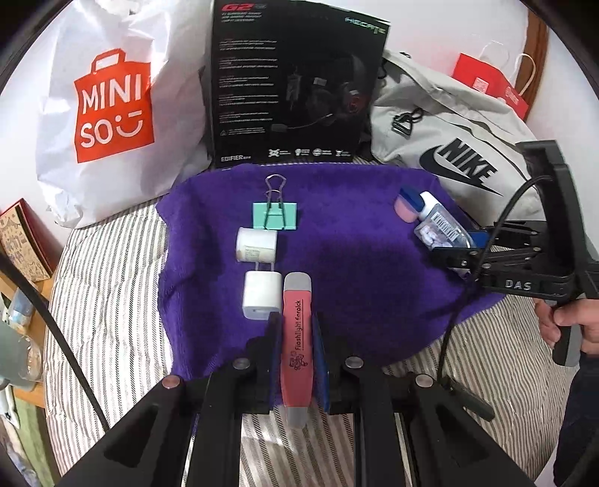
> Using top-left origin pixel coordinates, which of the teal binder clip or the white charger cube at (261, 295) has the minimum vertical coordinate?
the teal binder clip
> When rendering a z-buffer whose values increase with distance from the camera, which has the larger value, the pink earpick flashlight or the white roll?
the white roll
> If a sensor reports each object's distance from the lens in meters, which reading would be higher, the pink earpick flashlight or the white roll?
the white roll
